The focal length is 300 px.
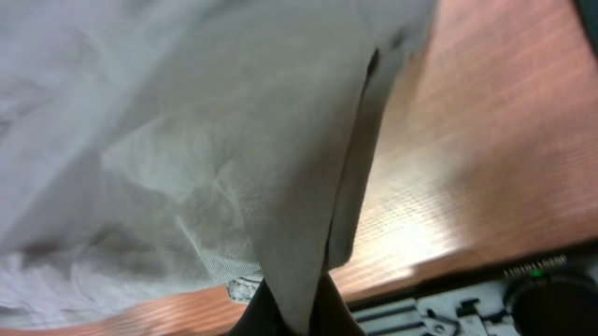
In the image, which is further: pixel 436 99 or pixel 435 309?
pixel 435 309

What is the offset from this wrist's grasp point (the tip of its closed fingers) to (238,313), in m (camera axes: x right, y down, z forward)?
(-0.073, 0.150, 0.287)

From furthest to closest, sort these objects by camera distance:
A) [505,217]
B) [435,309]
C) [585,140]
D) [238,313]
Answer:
[238,313], [435,309], [505,217], [585,140]

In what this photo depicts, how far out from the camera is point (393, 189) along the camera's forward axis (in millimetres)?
282

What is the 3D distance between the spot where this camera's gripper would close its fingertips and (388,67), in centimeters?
20.5

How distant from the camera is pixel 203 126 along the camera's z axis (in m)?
0.28

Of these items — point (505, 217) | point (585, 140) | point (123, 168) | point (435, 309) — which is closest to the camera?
point (585, 140)

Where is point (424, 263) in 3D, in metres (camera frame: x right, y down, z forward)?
(0.125, 0.095, 0.295)

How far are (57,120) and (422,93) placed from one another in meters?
0.37

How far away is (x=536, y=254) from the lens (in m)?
0.25

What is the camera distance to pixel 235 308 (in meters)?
0.38

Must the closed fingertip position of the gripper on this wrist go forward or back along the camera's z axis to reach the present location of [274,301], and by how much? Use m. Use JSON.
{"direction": "back", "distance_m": 0.029}

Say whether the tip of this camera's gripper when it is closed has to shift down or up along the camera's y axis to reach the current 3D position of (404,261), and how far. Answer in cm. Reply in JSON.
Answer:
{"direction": "down", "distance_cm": 6.0}

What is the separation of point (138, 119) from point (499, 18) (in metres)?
0.32

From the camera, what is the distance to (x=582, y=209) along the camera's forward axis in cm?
24.4

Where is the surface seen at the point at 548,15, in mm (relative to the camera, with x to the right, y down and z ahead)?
(181, -108, 215)

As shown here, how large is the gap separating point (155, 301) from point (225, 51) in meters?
0.35

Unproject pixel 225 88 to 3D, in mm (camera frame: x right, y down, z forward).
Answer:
(-62, -70, 268)

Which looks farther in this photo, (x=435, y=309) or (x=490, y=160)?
(x=435, y=309)

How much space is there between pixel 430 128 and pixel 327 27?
120 millimetres

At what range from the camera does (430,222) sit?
28.2 centimetres

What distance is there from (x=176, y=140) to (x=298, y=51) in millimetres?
143

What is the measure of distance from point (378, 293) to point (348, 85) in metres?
0.22

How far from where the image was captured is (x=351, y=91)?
0.807 feet

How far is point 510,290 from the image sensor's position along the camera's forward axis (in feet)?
0.77

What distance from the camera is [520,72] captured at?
9.01 inches
